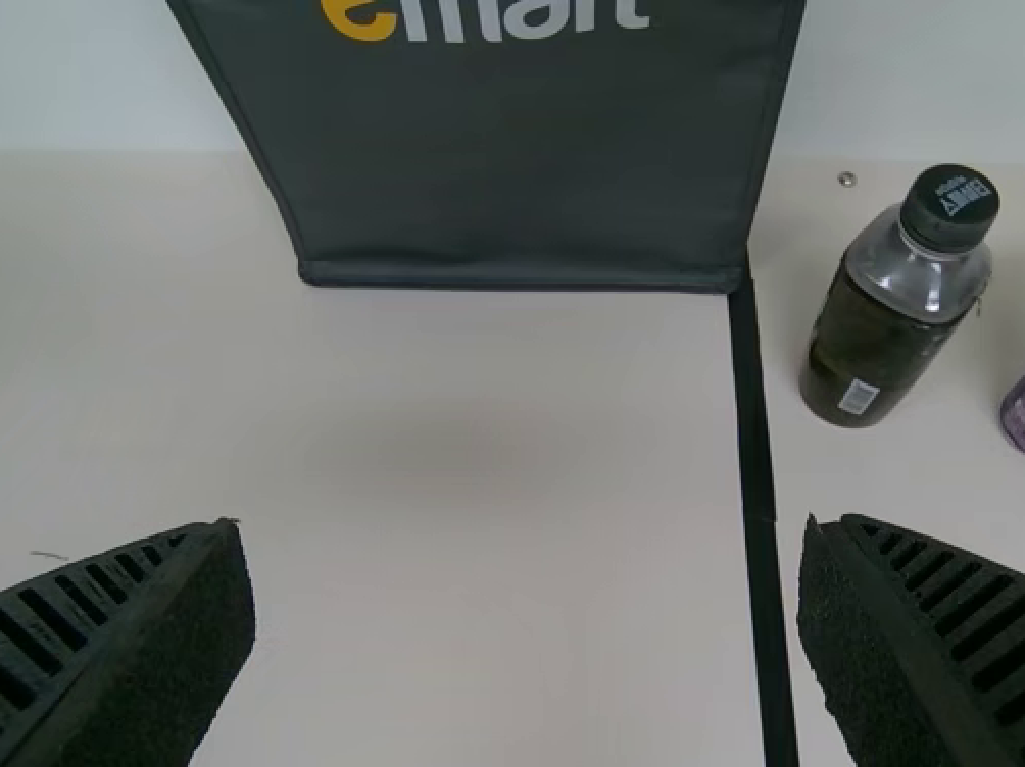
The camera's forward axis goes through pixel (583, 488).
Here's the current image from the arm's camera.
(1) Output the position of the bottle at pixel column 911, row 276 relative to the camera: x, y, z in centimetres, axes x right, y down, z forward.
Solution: (15.8, -10.3, 38.5)
